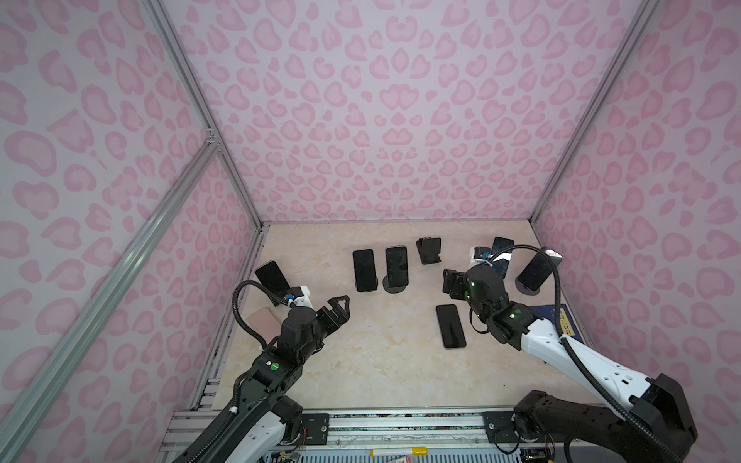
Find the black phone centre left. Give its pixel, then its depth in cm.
(365, 271), 96.8 cm
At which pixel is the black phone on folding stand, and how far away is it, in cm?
(448, 322), 93.6 cm
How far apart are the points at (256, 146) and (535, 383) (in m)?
1.151
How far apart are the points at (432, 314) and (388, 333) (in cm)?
16.2
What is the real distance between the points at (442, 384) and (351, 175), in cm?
76.9
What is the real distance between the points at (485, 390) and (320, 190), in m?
0.885
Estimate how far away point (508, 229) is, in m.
1.215
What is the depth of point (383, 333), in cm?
91.8
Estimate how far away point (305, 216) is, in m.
1.238
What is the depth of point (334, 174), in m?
1.084
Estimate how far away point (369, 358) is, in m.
0.867
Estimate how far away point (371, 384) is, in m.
0.823
